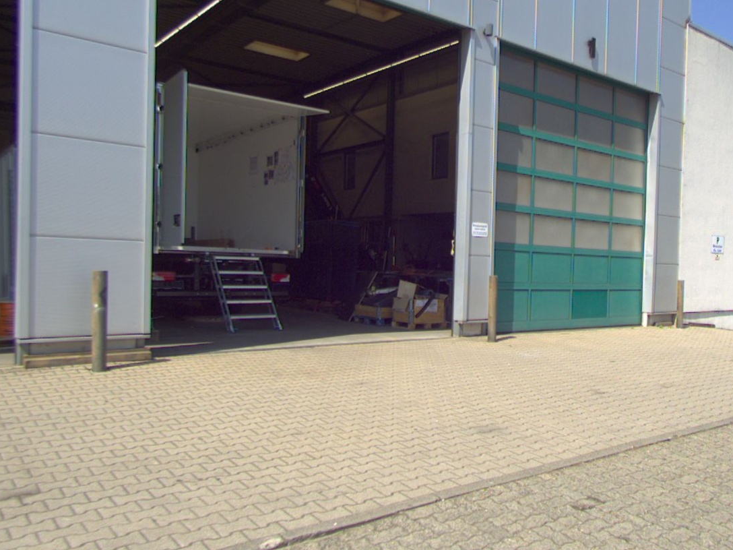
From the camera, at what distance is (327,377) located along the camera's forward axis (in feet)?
23.8

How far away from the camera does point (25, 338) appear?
7.19 meters

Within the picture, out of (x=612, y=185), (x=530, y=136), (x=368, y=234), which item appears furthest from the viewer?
(x=368, y=234)

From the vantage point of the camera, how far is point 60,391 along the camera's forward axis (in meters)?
6.34

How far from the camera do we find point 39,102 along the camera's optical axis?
7233mm

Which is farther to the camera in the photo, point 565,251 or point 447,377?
point 565,251

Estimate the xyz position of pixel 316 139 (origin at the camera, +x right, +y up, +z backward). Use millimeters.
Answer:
(-1922, 5220, -27438)

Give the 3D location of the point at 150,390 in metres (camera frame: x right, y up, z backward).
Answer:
(-1.97, -1.03, -6.50)

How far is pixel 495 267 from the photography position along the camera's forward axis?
11149 millimetres

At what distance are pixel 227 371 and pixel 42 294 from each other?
6.47 feet

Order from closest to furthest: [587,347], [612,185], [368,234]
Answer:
[587,347]
[612,185]
[368,234]

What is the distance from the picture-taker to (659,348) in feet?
34.0

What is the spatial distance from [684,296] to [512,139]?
17.4 ft

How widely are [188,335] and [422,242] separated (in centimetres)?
1401

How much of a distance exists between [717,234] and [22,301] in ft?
45.6

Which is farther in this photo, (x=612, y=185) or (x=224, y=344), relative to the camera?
(x=612, y=185)

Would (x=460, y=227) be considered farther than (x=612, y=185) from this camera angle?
No

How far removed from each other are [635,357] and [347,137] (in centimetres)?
1780

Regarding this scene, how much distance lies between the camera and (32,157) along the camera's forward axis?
23.5ft

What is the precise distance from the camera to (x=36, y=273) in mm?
7256

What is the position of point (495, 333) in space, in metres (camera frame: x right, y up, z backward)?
(2.02, -0.87, -10.25)

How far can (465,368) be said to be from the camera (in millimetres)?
7934

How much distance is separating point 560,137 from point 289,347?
21.0ft
